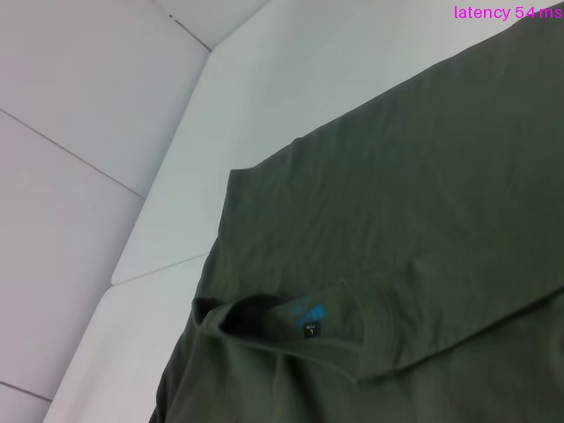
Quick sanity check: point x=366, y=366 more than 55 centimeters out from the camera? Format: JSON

{"value": false}

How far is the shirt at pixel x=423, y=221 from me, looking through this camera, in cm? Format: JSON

{"value_cm": 42.0}

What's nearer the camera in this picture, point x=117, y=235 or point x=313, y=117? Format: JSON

{"value": "point x=313, y=117"}

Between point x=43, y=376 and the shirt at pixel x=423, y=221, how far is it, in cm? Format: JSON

{"value_cm": 70.2}

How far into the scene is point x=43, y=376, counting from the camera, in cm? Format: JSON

{"value_cm": 85.3}

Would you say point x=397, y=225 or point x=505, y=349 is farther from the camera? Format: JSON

{"value": "point x=397, y=225"}

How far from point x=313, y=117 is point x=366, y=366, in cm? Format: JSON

{"value_cm": 36.3}

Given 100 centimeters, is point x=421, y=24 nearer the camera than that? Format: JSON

{"value": true}

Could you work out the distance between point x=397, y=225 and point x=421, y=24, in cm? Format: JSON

{"value_cm": 26.5}

